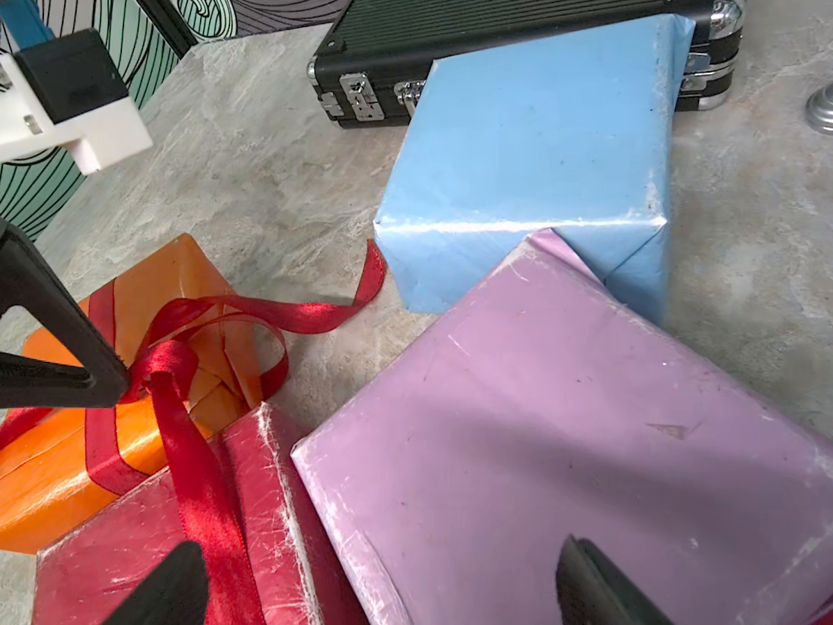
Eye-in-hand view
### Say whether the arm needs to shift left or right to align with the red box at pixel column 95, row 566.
Left, as far as I can tell.

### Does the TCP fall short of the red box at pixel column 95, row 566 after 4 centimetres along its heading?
yes

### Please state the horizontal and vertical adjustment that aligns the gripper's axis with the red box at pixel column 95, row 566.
The gripper should go 12.1 centimetres left and 10.2 centimetres down.

